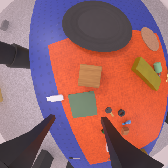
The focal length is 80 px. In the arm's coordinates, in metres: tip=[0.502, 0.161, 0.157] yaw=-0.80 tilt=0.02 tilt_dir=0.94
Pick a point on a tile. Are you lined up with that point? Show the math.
Tile: at (83, 104)
Going straight down, the gripper lands at: (81, 98)
Error right in the image: about 0.005 m
Error up in the image: about -0.018 m
Image right, in the arm's axes = (cos(yaw), sin(yaw)) = (cos(-0.80), sin(-0.80)) = (0.697, -0.717)
Image up, in the arm's axes = (-sin(yaw), cos(yaw)) = (0.717, 0.697)
Move = error right * image right + error up * image up = 0.005 * (0.697, -0.717) + (-0.018) * (0.717, 0.697) = (-0.009, -0.016) m
Goal = tip + move = (0.502, 0.161) + (-0.009, -0.016) = (0.493, 0.145) m
Distance to move = sqrt((-0.009)^2 + (-0.016)^2) = 0.018 m
Lined up (within 0.02 m)? 0.018 < 0.02, so yes
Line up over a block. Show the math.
Block: at (90, 76)
Going straight down, the gripper lands at: (81, 98)
Error right in the image: about 0.020 m
Error up in the image: about 0.056 m
Image right, in the arm's axes = (cos(yaw), sin(yaw)) = (cos(-0.80), sin(-0.80)) = (0.697, -0.717)
Image up, in the arm's axes = (-sin(yaw), cos(yaw)) = (0.717, 0.697)
Move = error right * image right + error up * image up = 0.020 * (0.697, -0.717) + 0.056 * (0.717, 0.697) = (0.054, 0.025) m
Goal = tip + move = (0.502, 0.161) + (0.054, 0.025) = (0.556, 0.186) m
Distance to move = sqrt(0.054^2 + 0.025^2) = 0.060 m
Lined up to begin with (within 0.02 m)? 0.060 >= 0.02, so no
